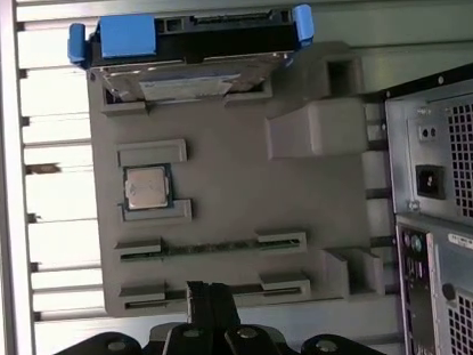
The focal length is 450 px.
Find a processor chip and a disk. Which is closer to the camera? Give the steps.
Processor chip: at (145, 187), depth: about 35.5 cm
Disk: at (190, 62), depth: about 22.0 cm
Depths: 22.0 < 35.5
Closer to the camera: disk
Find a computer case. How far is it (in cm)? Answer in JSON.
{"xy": [467, 195], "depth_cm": 29.3}
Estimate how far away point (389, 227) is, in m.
0.371
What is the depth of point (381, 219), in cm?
37.1
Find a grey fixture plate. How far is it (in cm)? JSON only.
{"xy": [211, 230], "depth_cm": 36.2}
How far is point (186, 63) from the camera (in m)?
0.220
